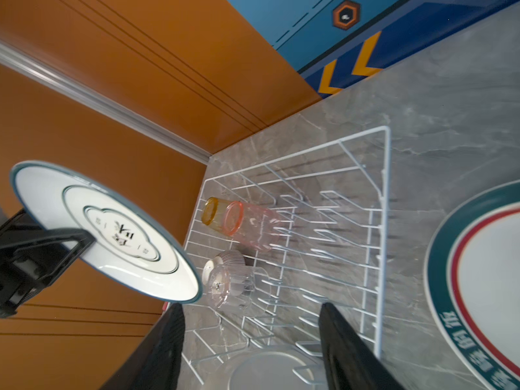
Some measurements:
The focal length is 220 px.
The camera defines the axes x forward, y left, z up. What's the position of the pink tumbler relative to it in meters? 0.397, 0.009, -0.056
